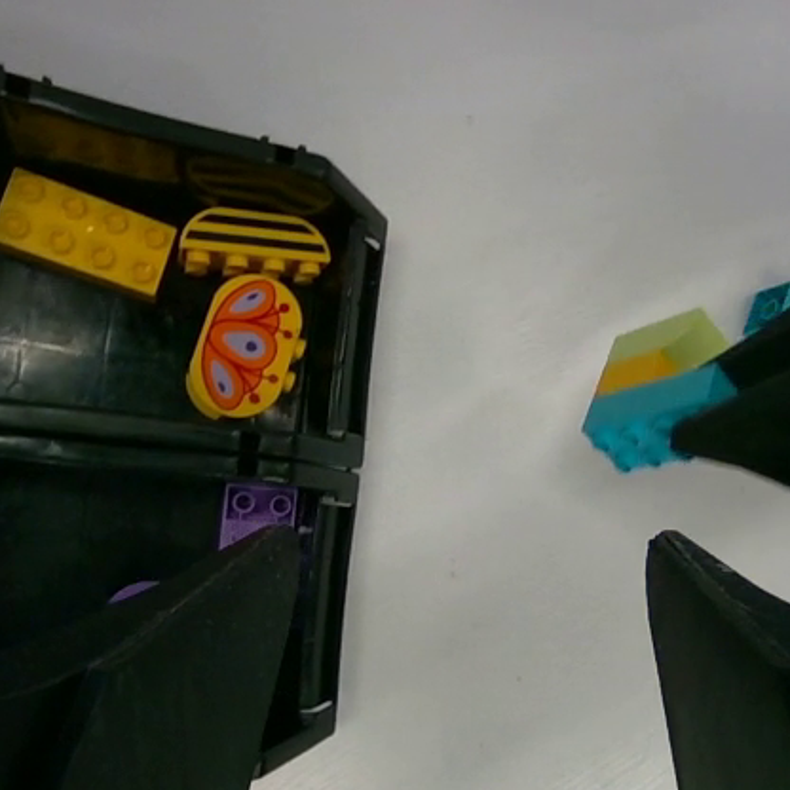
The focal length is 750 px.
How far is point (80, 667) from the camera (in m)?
0.078
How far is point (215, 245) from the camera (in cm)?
31.4
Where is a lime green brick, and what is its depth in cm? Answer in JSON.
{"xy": [688, 338], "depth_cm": 31.8}
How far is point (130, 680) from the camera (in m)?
0.084
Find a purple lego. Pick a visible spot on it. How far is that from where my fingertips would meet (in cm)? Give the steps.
Where the fingertips would meet: at (466, 544), depth ≈ 14.9 cm
Purple lego: at (255, 506), depth ≈ 33.1 cm
Forward = object depth - fingertip depth = 33.1 - 14.9 = 18.2 cm
Right of the fingertips ≈ -10.1 cm
Down from the fingertips ≈ 0.4 cm
Distance = sqrt(forward^2 + right^2 + down^2) = sqrt(18.2^2 + (-10.1)^2 + 0.4^2) = 20.8 cm
